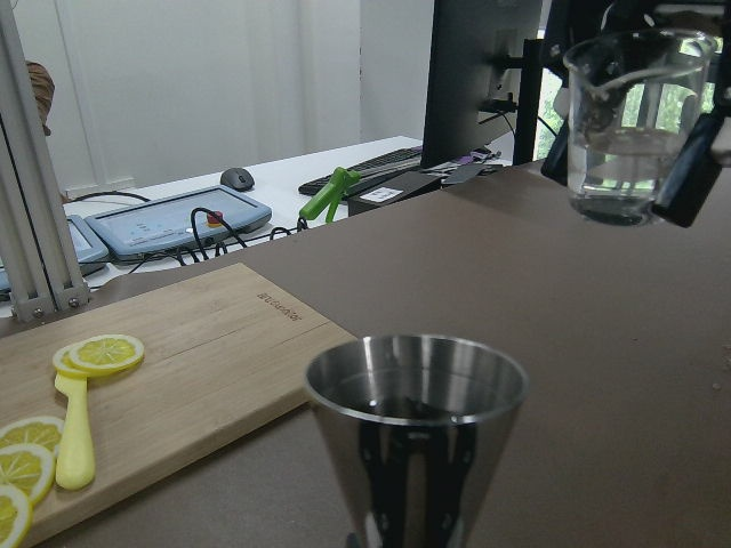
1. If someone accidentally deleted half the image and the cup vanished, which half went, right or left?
Right.
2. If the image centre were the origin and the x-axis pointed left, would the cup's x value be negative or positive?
Negative.
